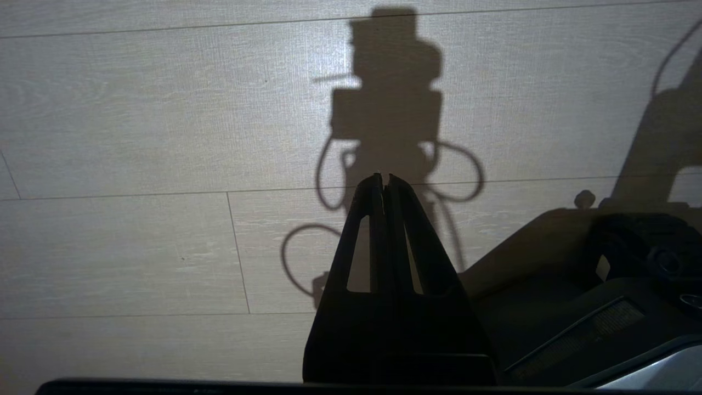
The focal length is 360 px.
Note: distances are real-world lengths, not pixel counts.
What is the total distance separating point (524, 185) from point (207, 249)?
1.410ft

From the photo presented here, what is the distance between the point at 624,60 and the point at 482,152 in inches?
7.09

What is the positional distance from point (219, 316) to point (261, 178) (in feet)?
0.767

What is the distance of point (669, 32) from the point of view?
0.385 m

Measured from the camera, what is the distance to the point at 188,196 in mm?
464

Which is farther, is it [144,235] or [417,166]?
[144,235]

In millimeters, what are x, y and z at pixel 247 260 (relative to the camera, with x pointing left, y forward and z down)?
(145, 496, 82)

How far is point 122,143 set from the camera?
17.38 inches

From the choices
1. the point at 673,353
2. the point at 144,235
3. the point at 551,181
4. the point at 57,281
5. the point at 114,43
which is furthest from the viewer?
the point at 57,281

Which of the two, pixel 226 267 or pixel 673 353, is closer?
pixel 673 353

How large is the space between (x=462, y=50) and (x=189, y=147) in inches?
13.51

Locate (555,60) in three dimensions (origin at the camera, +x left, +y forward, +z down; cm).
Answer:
(-23.0, 39.8, -15.9)

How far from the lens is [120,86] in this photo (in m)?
0.417

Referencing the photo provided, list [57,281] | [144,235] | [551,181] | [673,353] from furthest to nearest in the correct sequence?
[57,281] → [144,235] → [551,181] → [673,353]

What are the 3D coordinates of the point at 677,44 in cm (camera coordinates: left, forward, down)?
(-35.8, 38.8, -17.3)

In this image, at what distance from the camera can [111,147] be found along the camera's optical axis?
1.456ft

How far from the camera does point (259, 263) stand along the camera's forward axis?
0.497 meters

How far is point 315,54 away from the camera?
401 millimetres

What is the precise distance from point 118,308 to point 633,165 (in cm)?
73.9

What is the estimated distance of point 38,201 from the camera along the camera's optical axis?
47.5cm

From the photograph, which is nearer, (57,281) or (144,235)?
(144,235)

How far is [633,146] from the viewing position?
1.412ft

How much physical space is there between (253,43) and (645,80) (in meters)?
0.448
